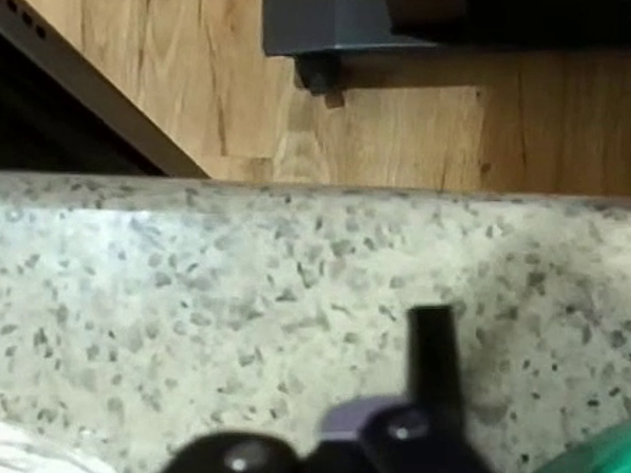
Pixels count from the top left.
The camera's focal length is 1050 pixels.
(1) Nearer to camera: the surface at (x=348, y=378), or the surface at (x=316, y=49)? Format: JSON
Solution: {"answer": "surface at (x=348, y=378)"}
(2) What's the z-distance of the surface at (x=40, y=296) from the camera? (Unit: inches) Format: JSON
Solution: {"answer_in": 10.6}
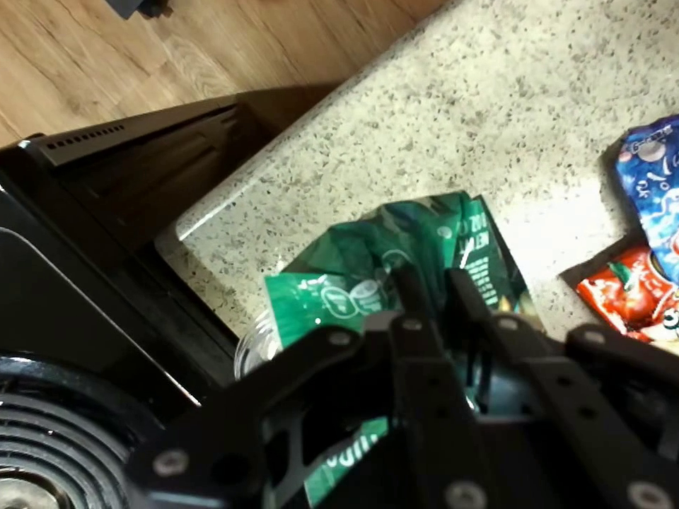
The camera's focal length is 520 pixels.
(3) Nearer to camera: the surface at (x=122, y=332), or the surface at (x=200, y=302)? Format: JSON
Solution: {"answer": "surface at (x=122, y=332)"}
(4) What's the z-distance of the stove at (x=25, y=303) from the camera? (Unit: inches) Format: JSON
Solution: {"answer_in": 11.6}
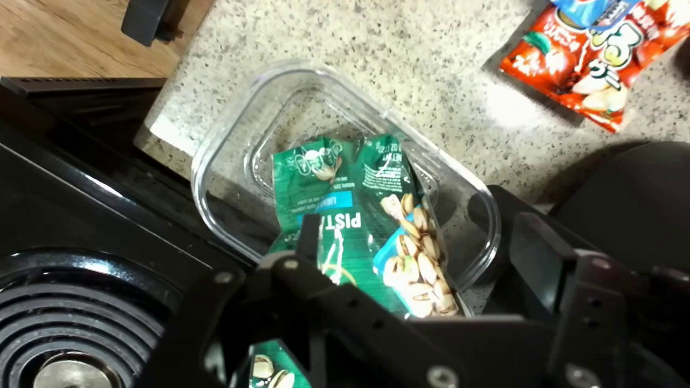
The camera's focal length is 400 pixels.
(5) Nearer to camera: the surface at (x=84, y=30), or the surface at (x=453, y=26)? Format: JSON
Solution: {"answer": "surface at (x=453, y=26)"}
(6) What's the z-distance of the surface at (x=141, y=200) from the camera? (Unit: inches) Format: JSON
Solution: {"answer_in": 10.0}
